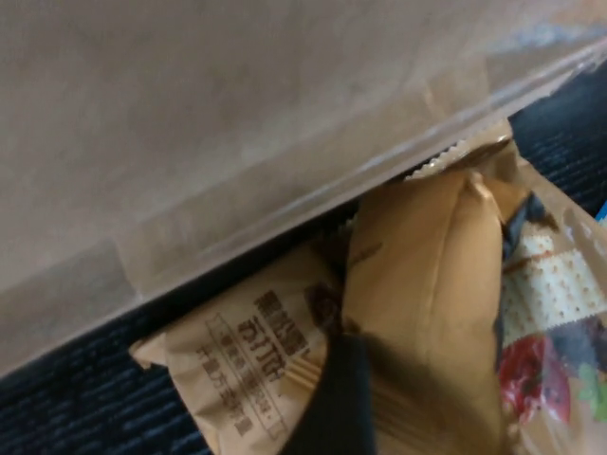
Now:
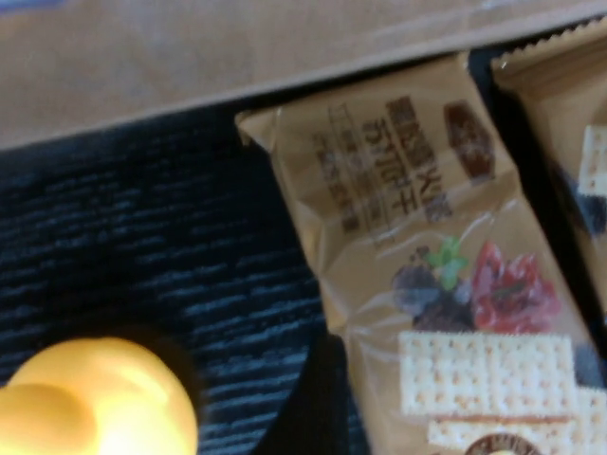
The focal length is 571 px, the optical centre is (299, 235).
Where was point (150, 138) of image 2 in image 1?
[71, 352]
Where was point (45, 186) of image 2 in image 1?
out of view
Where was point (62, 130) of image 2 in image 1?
out of view
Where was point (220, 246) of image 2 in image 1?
[152, 435]
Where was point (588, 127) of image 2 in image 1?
moved
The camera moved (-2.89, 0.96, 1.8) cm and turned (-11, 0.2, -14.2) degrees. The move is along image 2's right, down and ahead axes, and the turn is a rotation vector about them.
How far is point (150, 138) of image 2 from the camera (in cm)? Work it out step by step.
Same point in image 1: (71, 352)
Lens distortion: small
Without the rotation = (71, 352) rotated by (11, -0.2, 14.2) degrees = (63, 183)
Parallax in x = 63 − 150 = -87 px
Pixels from centre = 63 − 299 = -236 px
Depth = (focal length × move right − pixels from centre × move ahead) ÷ parallax = (571 × (-2.89) − (-236) × 1.8) ÷ (-87) = (-1650.19 − (-424.8)) ÷ (-87) = -1225.39 ÷ (-87) = 14.1 cm
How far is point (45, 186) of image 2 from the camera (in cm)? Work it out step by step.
Same point in image 1: out of view, so can't triangulate
Depth ≈ 14.6 cm
